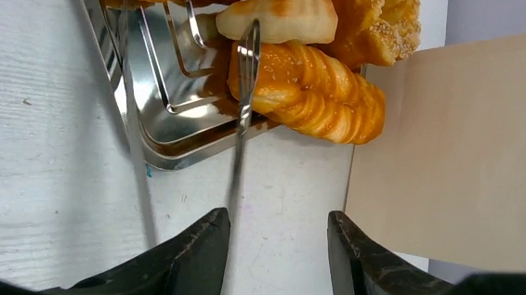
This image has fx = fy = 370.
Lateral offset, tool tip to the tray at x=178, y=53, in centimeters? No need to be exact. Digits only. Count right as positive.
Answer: -8
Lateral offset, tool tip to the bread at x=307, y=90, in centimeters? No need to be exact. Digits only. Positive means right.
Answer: +2
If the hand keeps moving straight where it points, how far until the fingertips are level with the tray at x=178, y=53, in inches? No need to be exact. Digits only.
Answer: 7
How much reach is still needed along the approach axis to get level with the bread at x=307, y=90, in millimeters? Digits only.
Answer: 206
